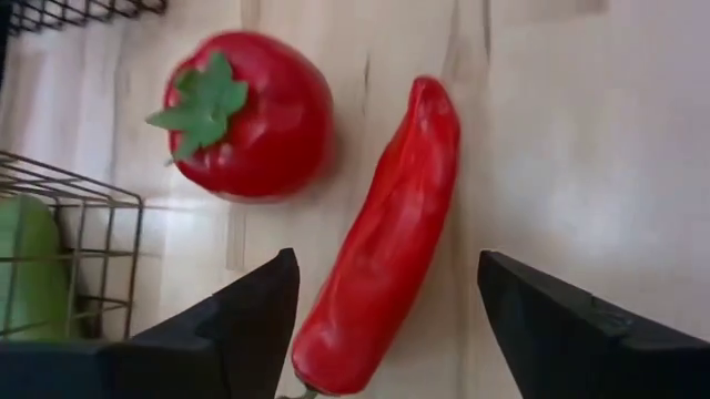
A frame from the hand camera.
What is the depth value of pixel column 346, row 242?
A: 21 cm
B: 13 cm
B
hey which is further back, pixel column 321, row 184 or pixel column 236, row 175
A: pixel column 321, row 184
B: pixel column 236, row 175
A
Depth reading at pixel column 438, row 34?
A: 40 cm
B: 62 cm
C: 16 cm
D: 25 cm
C
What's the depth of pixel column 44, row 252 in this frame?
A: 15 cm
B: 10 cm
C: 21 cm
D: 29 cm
C
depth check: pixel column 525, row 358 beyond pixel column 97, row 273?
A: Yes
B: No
B
